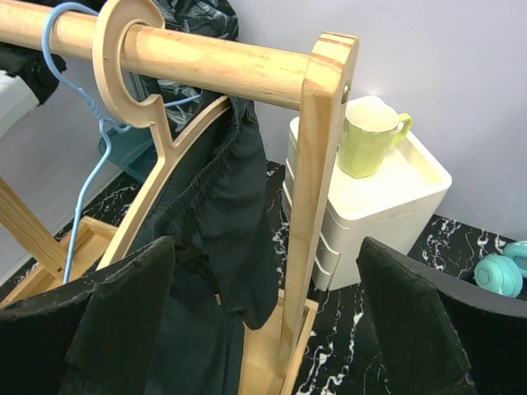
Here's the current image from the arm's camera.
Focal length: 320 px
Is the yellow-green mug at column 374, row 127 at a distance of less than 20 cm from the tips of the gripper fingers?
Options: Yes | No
No
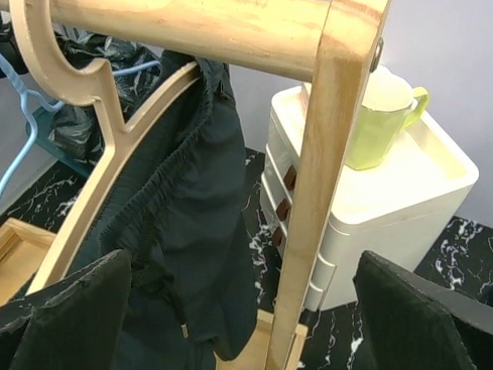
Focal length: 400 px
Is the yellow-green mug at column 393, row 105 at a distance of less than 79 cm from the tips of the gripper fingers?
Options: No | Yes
Yes
